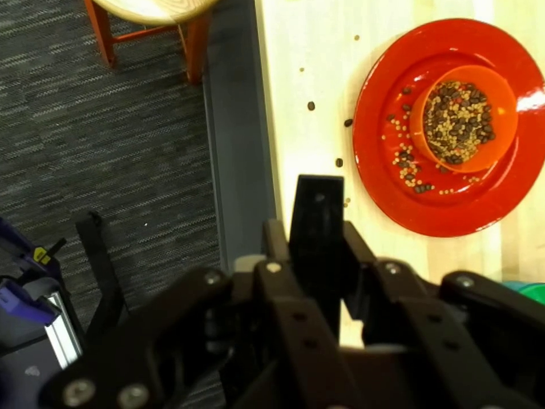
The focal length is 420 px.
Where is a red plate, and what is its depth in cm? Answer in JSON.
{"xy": [448, 44], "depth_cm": 49.6}
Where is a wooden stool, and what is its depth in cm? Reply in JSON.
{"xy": [192, 13], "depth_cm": 77.8}
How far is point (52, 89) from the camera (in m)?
1.411
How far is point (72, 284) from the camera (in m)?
1.489
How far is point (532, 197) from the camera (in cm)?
55.7
